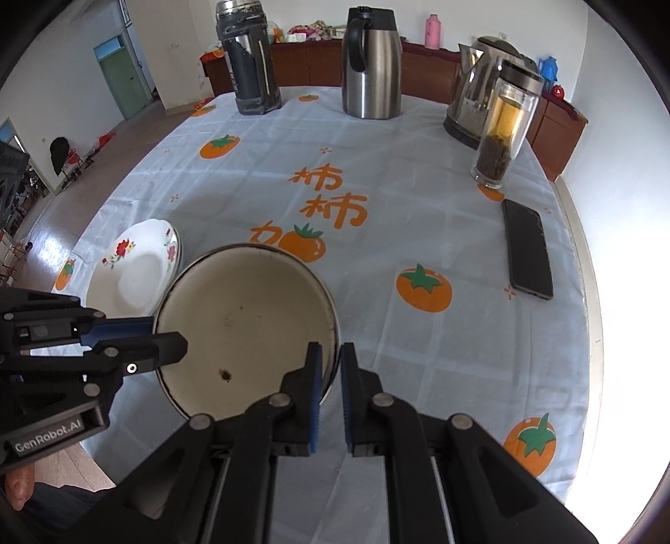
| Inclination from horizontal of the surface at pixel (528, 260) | 0° |
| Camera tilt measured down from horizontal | 59° |
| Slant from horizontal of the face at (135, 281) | 3° |
